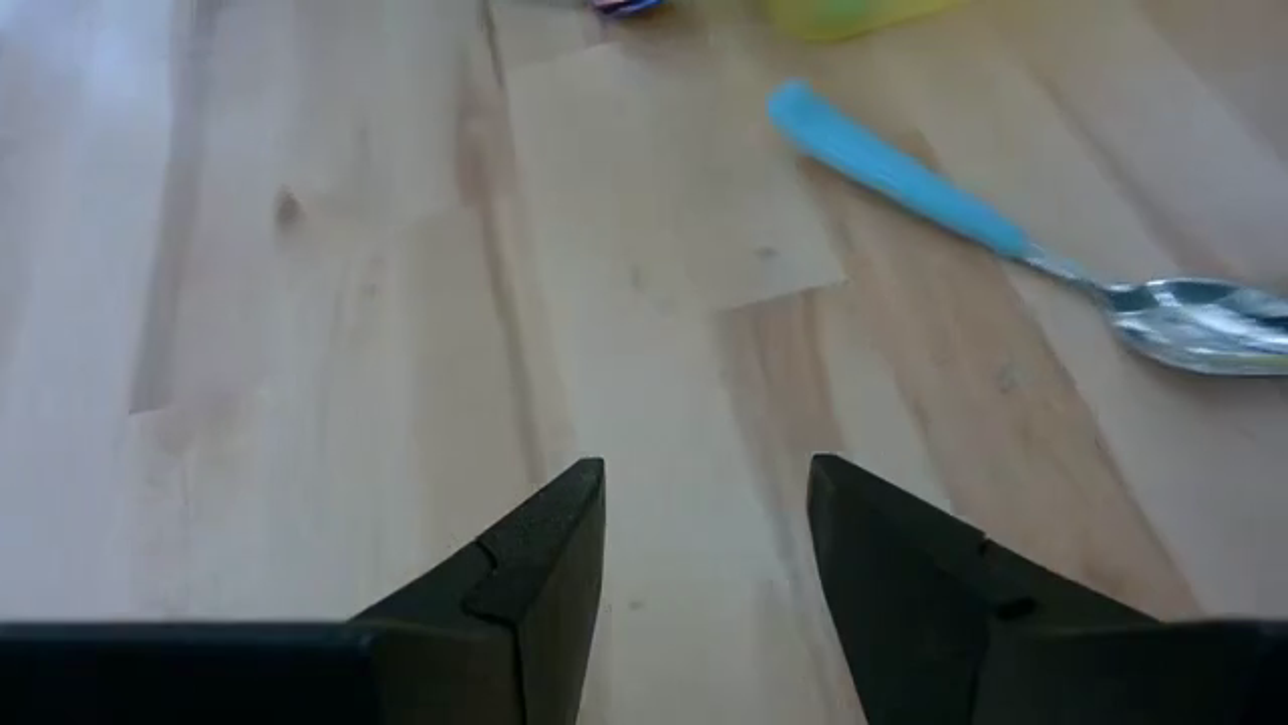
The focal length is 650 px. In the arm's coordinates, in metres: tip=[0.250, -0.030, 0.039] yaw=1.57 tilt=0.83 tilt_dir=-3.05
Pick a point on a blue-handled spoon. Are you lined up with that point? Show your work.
Blue-handled spoon: at (946, 192)
Going straight down, the gripper lands at: (716, 552)
Error right in the image ~ 0.073 m
Error up in the image ~ 0.099 m
Image right, in the arm's axes = (cos(yaw), sin(yaw)) = (cos(1.57), sin(1.57)) = (0.001, 1.000)
Image up, in the arm's axes = (-sin(yaw), cos(yaw)) = (-1.000, 0.001)
Move = error right * image right + error up * image up = 0.073 * (0.001, 1.000) + 0.099 * (-1.000, 0.001) = (-0.099, 0.073) m
New position = tip + move = (0.250, -0.030) + (-0.099, 0.073) = (0.151, 0.043) m
Length of the move = sqrt((-0.099)**2 + 0.073**2) = 0.123 m
Lined up (within 0.02 m)? 0.123 >= 0.02, so no
